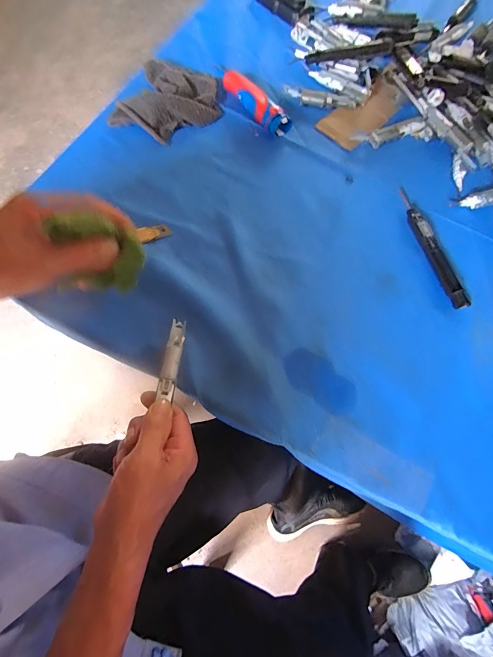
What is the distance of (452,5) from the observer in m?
0.61

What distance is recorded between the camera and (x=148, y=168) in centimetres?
44.3

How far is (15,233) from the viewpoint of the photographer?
268mm

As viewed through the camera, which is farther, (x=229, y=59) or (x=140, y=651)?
(x=229, y=59)

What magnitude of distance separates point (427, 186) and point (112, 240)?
1.362 ft

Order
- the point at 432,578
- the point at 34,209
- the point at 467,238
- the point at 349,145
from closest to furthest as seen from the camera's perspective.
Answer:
the point at 34,209 → the point at 467,238 → the point at 349,145 → the point at 432,578

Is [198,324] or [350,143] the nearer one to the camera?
[198,324]

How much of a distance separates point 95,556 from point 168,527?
0.21 meters

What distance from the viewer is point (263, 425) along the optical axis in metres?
0.34

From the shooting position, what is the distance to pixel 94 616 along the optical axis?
246mm

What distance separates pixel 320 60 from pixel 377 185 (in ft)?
0.72

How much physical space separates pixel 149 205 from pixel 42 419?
2.710 feet

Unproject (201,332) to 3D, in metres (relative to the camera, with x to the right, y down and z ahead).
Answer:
(-0.050, 0.004, 0.375)

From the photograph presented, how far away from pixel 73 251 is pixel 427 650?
1.02m

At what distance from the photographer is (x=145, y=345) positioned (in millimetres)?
373

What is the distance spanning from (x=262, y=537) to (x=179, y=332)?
734mm

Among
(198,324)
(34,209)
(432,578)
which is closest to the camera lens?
(34,209)

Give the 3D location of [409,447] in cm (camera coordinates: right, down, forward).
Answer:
(16.4, 12.0, 33.7)

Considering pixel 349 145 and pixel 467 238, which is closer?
pixel 467 238

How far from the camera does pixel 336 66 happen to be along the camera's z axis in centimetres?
50.4

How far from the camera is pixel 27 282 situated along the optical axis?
0.28 meters

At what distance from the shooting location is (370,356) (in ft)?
1.22

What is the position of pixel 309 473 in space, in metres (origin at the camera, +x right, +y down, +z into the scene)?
(0.139, 0.318, 0.730)
